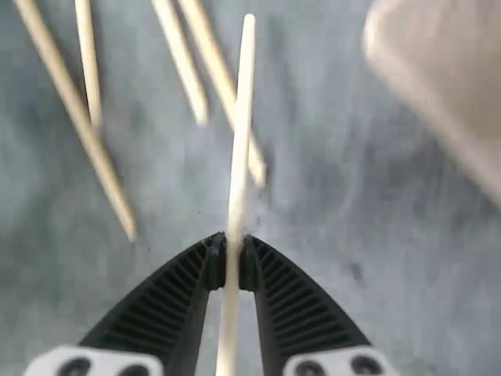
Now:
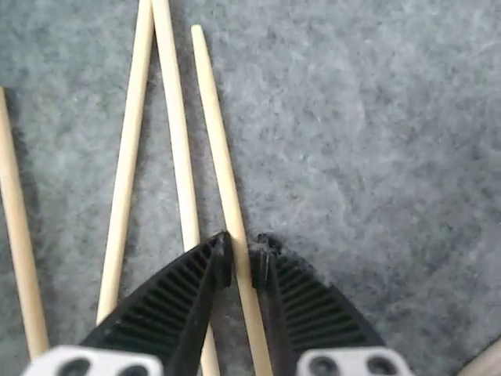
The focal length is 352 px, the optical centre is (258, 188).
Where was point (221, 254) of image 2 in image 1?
on the gripper
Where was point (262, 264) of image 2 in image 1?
on the gripper
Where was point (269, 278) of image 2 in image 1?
on the gripper
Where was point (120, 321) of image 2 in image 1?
on the gripper
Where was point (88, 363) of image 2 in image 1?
on the gripper
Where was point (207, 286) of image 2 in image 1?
on the gripper
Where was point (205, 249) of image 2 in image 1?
on the gripper
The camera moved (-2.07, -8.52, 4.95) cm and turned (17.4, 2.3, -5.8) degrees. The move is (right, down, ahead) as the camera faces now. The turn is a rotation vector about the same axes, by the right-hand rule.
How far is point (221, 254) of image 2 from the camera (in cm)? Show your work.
In image 1: it moves with the camera, so can't triangulate
Depth ≈ 11.6 cm
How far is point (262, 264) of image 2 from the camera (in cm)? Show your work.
In image 1: it moves with the camera, so can't triangulate
Depth ≈ 12.1 cm
